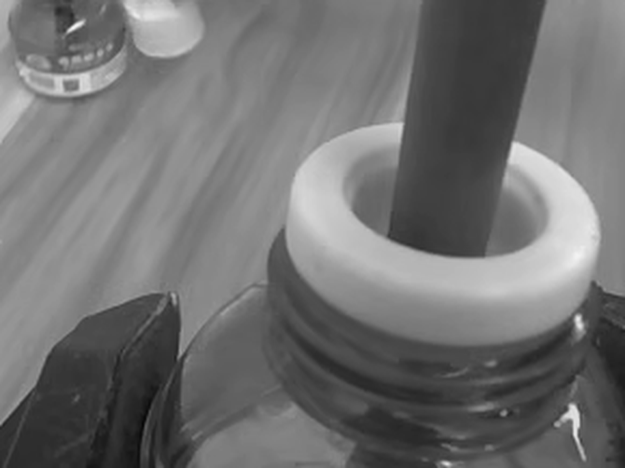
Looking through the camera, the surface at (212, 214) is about 11.6 inches away.
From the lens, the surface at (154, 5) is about 12.8 inches away.
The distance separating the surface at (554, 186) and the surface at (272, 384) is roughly 1.1 inches.
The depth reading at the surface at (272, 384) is 2.7 inches.
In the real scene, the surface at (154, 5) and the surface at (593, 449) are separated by 11.4 inches, point to point.
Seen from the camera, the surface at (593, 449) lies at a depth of 2.8 inches.
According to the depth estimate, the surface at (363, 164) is 2.7 inches from the camera.
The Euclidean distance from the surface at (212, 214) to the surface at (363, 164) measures 9.0 inches.
